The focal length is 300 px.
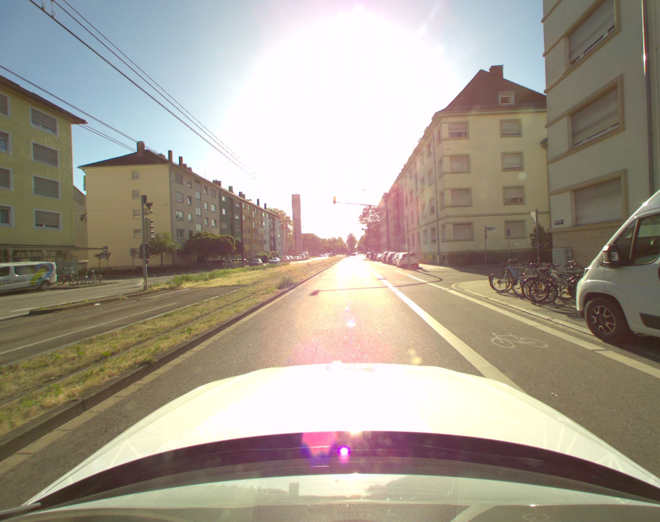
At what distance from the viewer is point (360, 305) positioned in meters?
8.54

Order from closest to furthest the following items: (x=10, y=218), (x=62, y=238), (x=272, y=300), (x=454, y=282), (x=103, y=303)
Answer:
1. (x=272, y=300)
2. (x=103, y=303)
3. (x=454, y=282)
4. (x=10, y=218)
5. (x=62, y=238)

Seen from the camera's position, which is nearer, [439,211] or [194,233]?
[439,211]

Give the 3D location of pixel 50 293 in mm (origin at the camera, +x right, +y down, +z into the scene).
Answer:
(-18089, 2064, 20473)

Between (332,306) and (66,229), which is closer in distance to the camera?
(332,306)

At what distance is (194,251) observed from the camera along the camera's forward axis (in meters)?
44.2

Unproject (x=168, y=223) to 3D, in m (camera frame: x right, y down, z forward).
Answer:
(-23.13, -5.38, 44.10)

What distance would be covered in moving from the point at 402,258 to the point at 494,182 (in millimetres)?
10847

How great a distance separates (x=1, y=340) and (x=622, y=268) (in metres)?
11.6

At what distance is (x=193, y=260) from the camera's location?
50217 millimetres

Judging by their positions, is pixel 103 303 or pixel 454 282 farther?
pixel 454 282

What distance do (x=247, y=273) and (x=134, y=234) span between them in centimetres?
2896

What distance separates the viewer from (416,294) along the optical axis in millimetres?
10331

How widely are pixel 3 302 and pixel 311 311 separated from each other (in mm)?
18017

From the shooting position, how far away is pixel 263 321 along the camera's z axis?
693 cm

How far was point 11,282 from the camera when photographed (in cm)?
1994

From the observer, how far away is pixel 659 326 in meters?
3.79

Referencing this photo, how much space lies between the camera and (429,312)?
7.36m

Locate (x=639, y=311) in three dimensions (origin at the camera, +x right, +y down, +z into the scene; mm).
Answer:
(4426, 713, 4026)

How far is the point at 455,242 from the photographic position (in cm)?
2672

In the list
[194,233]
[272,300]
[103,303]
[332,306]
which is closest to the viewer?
[332,306]

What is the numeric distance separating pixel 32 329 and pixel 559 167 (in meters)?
18.2

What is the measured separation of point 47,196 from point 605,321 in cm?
3714
